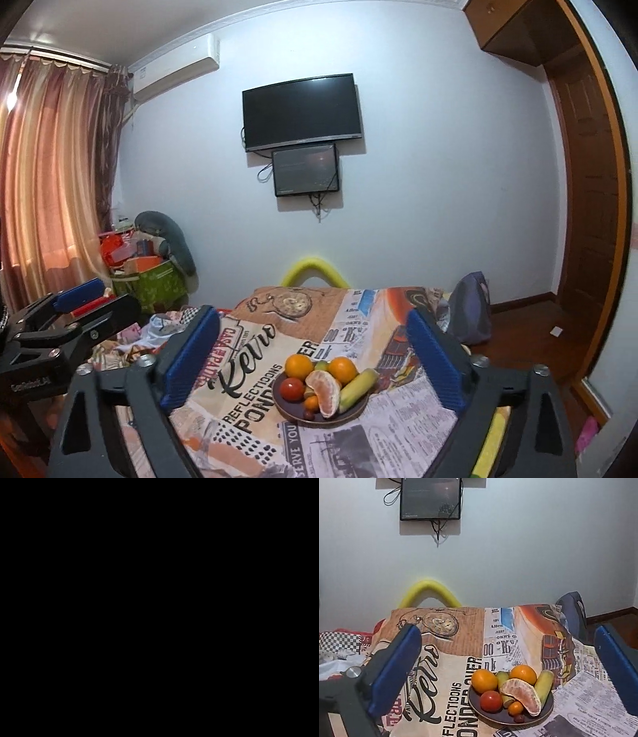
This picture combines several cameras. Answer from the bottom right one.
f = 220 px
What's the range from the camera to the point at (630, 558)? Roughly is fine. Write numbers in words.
Seventy-two inches

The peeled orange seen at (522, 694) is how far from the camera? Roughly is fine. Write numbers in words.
Seventeen inches

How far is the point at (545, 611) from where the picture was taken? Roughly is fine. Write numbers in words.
Thirty-four inches

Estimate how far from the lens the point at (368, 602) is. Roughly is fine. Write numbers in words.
Fifty-eight inches

